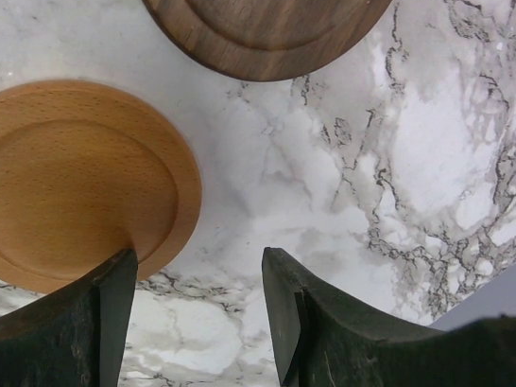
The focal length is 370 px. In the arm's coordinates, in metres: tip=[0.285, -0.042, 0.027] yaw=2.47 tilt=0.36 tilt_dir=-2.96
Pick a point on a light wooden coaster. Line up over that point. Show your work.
Light wooden coaster: pixel (59, 174)
Spot straight below the gripper: (192, 236)
Offset right in the image ≈ -0.045 m
Offset up in the image ≈ 0.037 m
Image right, in the arm's axes = (cos(yaw), sin(yaw)) = (cos(2.47), sin(2.47)) = (-0.783, 0.622)
Image up, in the arm's axes = (-sin(yaw), cos(yaw)) = (-0.622, -0.783)
Move = offset right * image right + offset up * image up = -0.045 * (-0.783, 0.622) + 0.037 * (-0.622, -0.783) = (0.012, -0.057) m
Goal = tip + move = (0.285, -0.042) + (0.012, -0.057) = (0.297, -0.099) m
Length of the move = sqrt(0.012^2 + (-0.057)^2) = 0.058 m
Lined up to begin with (within 0.02 m)? 0.058 >= 0.02, so no
